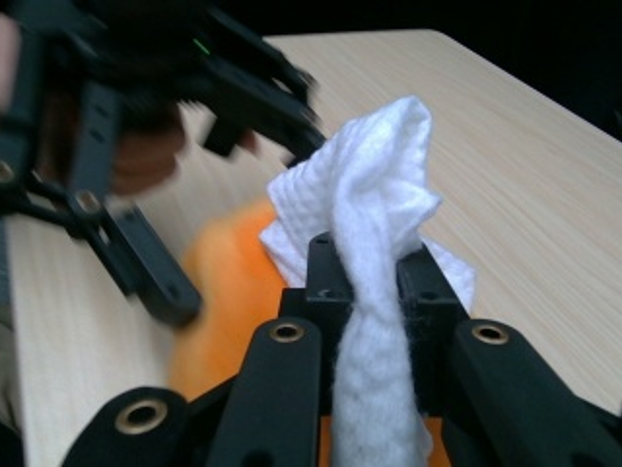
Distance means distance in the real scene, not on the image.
- dist pixel (582, 341) to pixel (164, 341): 257 mm
- more remote of the white wipe seen at (376, 224) and the orange ball seen at (226, 292): the orange ball
- depth at pixel (82, 47): 144 mm
- viewer distance to pixel (432, 376): 77 mm
